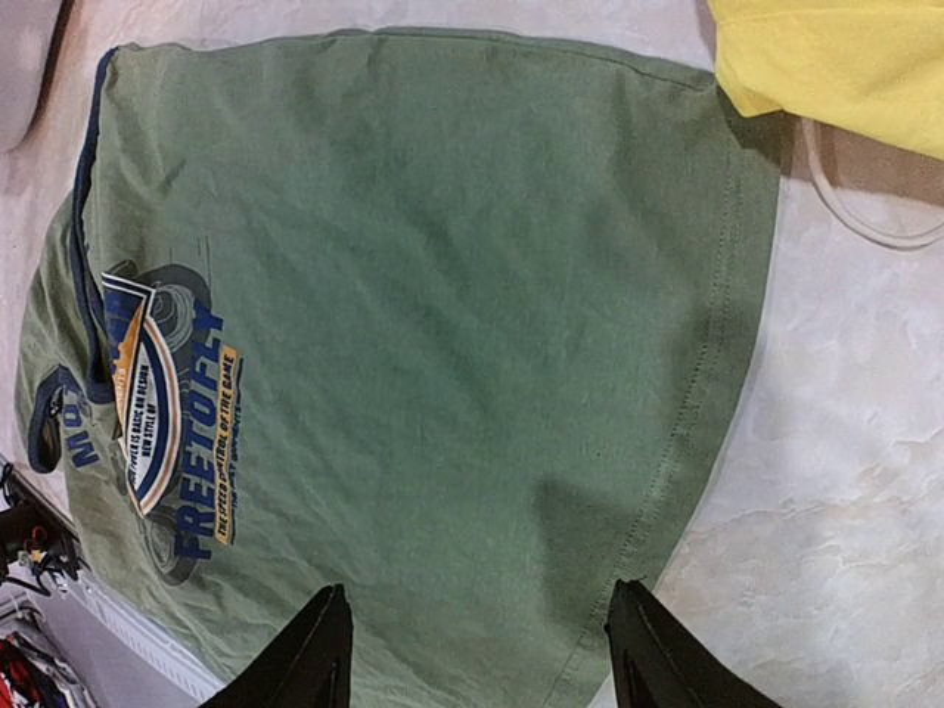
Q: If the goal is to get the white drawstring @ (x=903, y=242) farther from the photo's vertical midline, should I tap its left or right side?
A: Left
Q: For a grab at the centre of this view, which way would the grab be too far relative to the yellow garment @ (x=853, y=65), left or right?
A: Left
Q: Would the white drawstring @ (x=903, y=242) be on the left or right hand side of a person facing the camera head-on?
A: Left
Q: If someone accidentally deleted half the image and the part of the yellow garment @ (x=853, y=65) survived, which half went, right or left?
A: Left
